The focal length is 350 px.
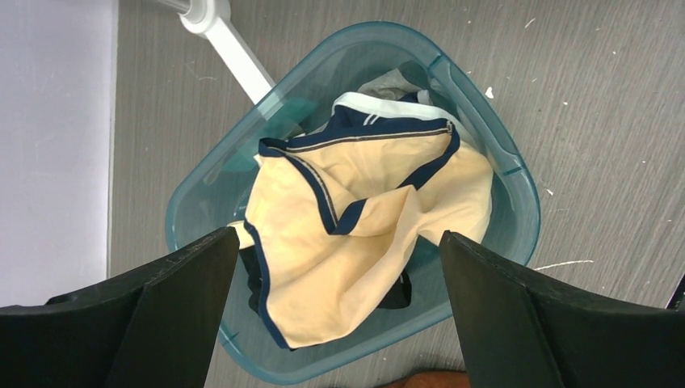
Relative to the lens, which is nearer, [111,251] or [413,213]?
[413,213]

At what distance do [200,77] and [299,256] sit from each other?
0.948 ft

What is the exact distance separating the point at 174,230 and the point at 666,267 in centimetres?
48.1

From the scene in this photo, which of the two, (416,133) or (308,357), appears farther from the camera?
(308,357)

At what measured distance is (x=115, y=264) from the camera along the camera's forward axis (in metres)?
0.590

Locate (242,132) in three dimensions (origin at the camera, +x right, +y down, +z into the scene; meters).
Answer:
(-0.097, -0.062, 0.340)

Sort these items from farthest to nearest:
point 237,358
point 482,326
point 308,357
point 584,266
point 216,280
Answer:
point 237,358 → point 308,357 → point 584,266 → point 216,280 → point 482,326

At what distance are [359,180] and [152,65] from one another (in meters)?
0.362

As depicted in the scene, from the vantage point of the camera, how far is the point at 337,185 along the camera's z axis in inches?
12.43

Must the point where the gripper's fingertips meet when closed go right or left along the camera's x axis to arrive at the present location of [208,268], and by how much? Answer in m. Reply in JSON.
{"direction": "left", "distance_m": 0.043}

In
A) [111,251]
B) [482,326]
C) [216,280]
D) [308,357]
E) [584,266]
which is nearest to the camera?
[482,326]

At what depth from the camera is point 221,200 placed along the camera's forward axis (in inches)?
16.70

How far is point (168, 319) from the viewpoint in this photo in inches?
3.58

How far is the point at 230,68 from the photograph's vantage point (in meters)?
0.407

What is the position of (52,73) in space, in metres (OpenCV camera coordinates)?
(-0.392, -0.166, 0.468)

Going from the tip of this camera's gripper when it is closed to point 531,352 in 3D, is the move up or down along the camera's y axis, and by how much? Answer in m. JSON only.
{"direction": "down", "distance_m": 0.017}

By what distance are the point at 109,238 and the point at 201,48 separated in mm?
364

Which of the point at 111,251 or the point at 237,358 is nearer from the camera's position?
the point at 237,358

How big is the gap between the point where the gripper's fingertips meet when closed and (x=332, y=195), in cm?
16.5

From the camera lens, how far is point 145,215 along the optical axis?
539 millimetres

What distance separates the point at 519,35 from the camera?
30.7 cm

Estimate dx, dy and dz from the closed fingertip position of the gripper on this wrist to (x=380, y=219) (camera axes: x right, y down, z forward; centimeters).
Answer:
(3.5, 0.2, 15.0)

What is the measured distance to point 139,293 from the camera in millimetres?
80

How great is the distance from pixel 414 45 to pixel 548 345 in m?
0.242

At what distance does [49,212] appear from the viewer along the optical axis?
0.514 meters

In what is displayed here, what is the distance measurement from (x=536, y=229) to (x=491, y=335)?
0.601 feet

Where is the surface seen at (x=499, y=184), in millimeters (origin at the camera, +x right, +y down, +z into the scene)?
(128, -9, 283)
